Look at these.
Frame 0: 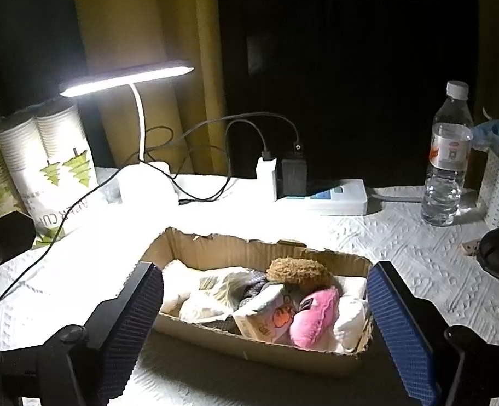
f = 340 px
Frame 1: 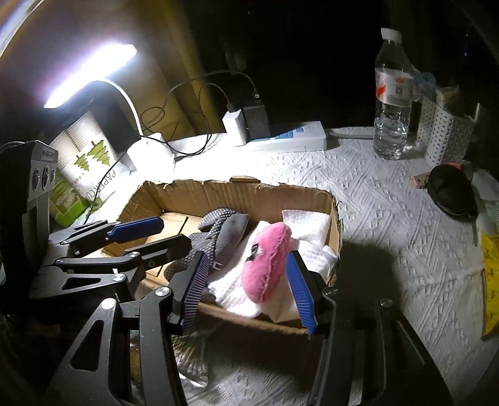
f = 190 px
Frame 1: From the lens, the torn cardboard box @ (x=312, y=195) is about 18 cm away.
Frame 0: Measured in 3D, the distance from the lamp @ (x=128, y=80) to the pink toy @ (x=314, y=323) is 33 cm.
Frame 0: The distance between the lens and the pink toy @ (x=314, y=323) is 31 cm.
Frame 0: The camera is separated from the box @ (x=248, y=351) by 31 cm.
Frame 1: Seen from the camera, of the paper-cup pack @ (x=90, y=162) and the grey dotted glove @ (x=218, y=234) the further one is the paper-cup pack.
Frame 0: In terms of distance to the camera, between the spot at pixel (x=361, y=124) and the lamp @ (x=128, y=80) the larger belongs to the spot at pixel (x=361, y=124).
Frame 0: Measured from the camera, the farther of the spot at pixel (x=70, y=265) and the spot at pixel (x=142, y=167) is the spot at pixel (x=142, y=167).
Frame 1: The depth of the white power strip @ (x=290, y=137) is 32 cm.
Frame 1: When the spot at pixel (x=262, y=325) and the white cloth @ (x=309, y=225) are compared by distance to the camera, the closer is the spot at pixel (x=262, y=325).
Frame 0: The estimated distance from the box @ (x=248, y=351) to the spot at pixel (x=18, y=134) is 43 cm.
